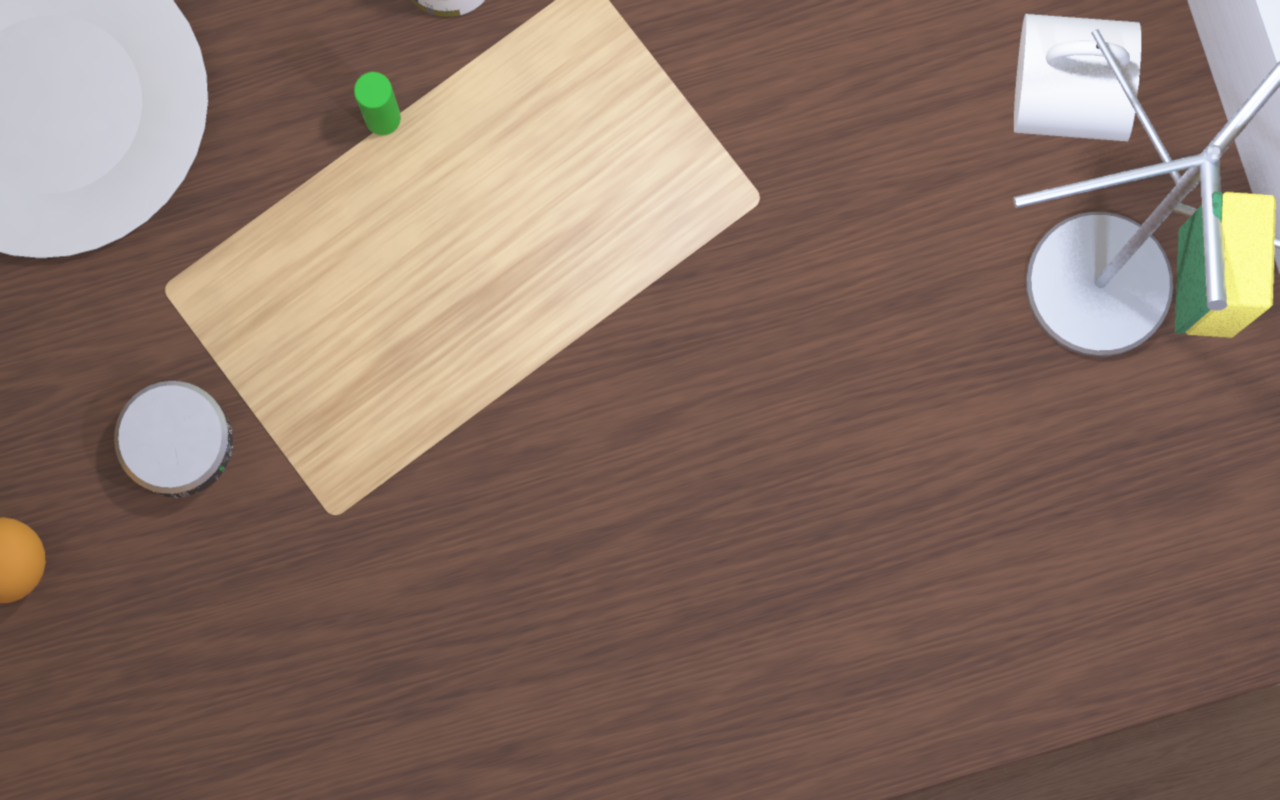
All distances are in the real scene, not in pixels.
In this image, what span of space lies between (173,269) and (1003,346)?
0.639m

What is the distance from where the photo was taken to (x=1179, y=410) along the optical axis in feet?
6.781

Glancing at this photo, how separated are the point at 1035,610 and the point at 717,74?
1.572 ft

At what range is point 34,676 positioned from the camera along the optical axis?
6.674ft

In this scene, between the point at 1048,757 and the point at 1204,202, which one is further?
the point at 1048,757

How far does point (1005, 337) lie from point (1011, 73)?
8.20 inches

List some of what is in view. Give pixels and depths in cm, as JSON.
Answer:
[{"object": "can", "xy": [173, 439], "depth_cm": 202.6}, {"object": "cylinder", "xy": [377, 103], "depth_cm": 201.4}]

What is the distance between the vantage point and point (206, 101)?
2.085 m

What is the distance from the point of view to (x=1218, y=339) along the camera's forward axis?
2.075 metres

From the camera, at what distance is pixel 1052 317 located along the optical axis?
206.3 centimetres

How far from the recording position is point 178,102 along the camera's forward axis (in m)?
2.089

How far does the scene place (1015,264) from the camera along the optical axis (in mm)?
2084

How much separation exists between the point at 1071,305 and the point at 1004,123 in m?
0.154

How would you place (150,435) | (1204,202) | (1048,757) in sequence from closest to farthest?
(1204,202) → (150,435) → (1048,757)

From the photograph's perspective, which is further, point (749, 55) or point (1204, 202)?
point (749, 55)

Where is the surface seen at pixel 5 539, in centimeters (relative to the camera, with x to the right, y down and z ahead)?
(-46.6, 10.3, 199.4)

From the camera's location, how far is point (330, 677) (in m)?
2.035

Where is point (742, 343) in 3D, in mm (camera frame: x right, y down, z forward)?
(78, -43, 2074)
